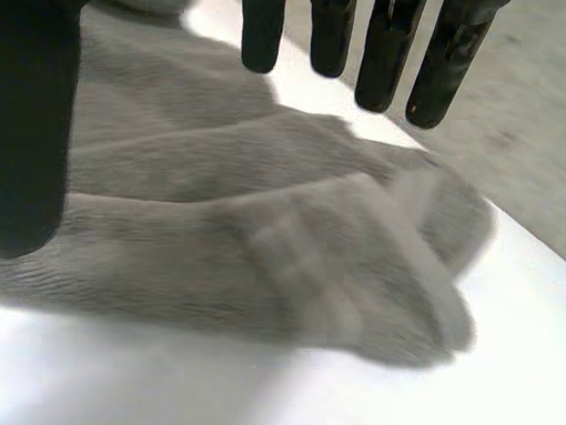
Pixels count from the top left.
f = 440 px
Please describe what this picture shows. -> A rumpled grey cloth lies on a white surface, with black gripper fingers visible at the top and left edges of the view.
If I'm looking through this camera, how far away is the point at (504, 93), in centimetres? A rough figure will do. Number only. -> 57
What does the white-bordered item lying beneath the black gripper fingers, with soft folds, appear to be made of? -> Soft fabric
the depth at the towel at (233, 232), in centimetres? A rough figure will do. Number only. -> 22
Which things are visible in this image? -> Grey cloth, white surface, black gripper fingers, greyish floor-like area
